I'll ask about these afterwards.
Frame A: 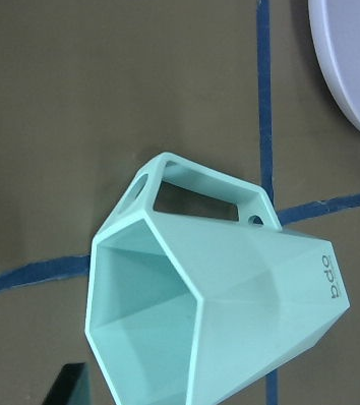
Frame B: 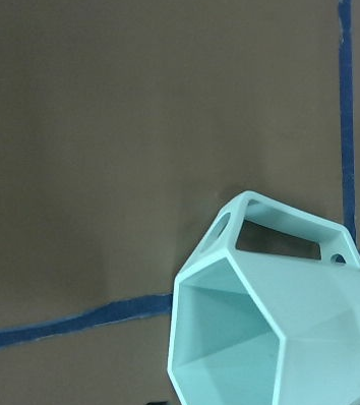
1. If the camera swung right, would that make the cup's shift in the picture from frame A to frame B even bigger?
no
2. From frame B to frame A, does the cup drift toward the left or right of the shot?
left
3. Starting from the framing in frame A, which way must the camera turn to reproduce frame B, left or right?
left
